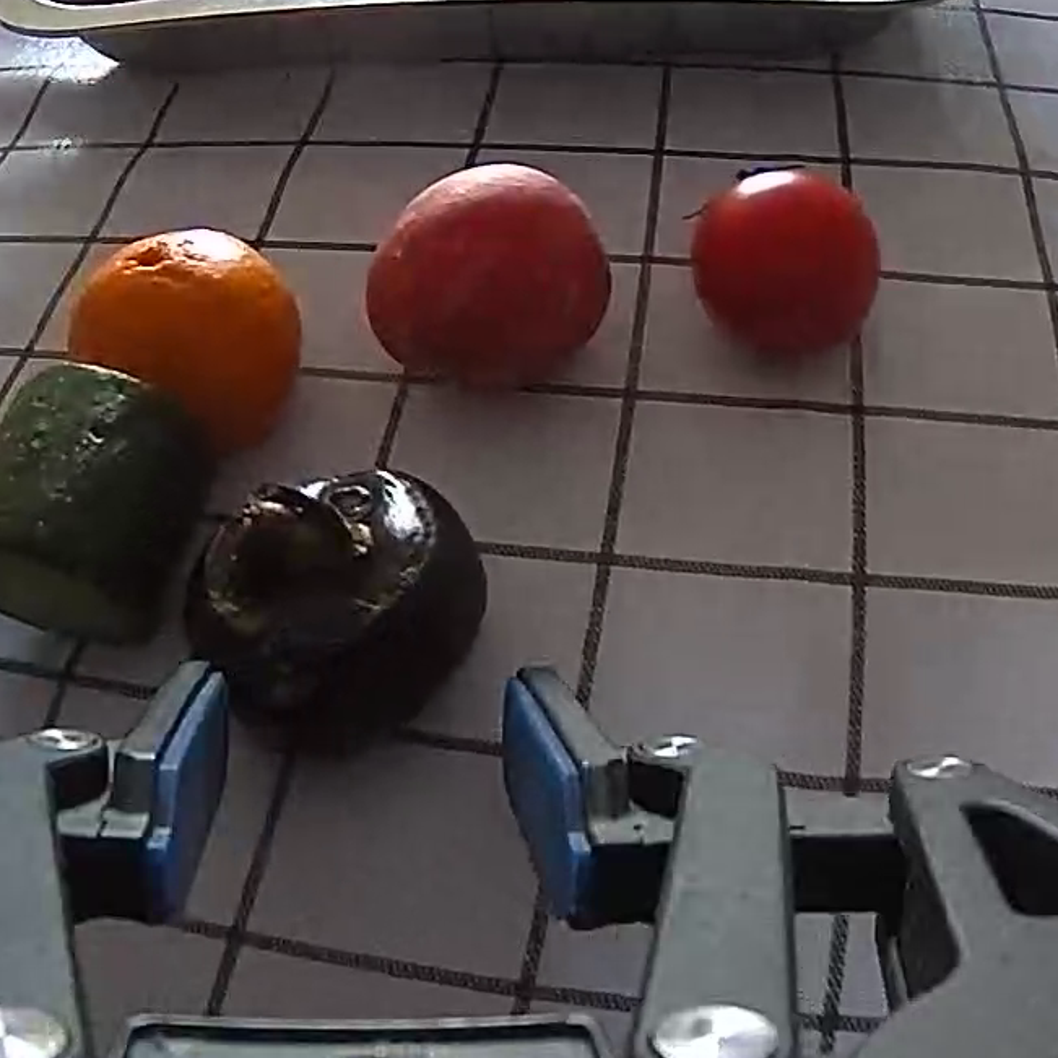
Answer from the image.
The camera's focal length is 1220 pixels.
Query: If the photo were rotated 180 degrees, which side of the orange at x=194, y=316 would the red fruit at x=493, y=278 be on, left or right?
Result: left
Query: Which of the tomato at x=782, y=249 or the red fruit at x=493, y=278 does not have the other one to its left, from the camera's view?
Result: the red fruit
Query: Suppose the orange at x=194, y=316 is moved to where the tomato at x=782, y=249 now sits. Which way does it go in the image, left or right?
Result: right
